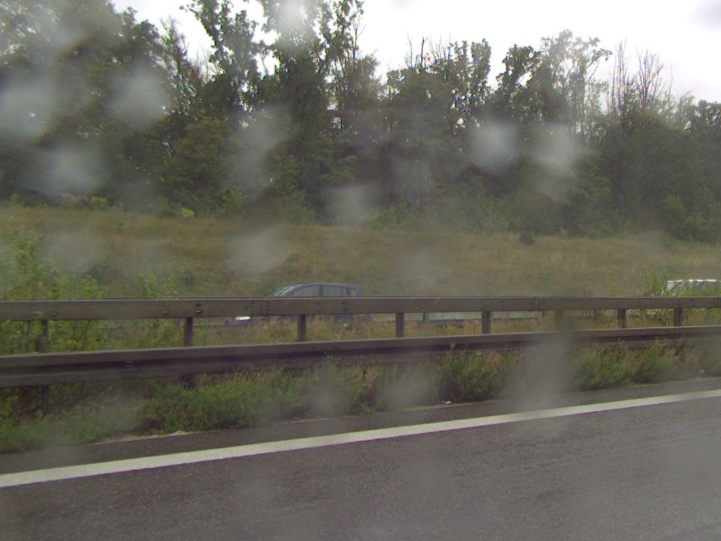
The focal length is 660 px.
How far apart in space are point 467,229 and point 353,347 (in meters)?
42.0

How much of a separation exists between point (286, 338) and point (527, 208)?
61.0 m

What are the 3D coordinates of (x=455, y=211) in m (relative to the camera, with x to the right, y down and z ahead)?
(8.82, -5.28, 61.29)

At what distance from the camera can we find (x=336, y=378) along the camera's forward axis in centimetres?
711

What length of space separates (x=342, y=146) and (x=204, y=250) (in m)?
34.7

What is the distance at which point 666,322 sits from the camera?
10.0 m

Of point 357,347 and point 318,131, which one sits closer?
point 357,347

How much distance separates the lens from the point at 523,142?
78.7 m

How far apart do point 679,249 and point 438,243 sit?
26955mm

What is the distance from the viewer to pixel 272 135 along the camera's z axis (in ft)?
178

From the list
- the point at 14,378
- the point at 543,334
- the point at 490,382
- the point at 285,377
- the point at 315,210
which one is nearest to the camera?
the point at 14,378

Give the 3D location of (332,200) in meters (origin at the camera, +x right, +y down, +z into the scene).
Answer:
(-2.28, -5.64, 55.47)

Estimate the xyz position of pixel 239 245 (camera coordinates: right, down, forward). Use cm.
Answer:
(-645, -126, 3573)

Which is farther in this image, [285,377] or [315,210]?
[315,210]

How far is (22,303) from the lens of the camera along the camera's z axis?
6135 mm

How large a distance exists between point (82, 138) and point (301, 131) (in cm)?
1695

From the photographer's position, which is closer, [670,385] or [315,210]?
[670,385]

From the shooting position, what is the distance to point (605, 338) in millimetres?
9392

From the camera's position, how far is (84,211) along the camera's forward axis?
36.3 meters

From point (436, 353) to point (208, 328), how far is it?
116 inches

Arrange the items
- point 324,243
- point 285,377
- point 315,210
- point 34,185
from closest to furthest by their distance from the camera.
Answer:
1. point 285,377
2. point 324,243
3. point 34,185
4. point 315,210

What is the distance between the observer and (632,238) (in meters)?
57.0

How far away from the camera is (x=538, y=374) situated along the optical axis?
8.44 m
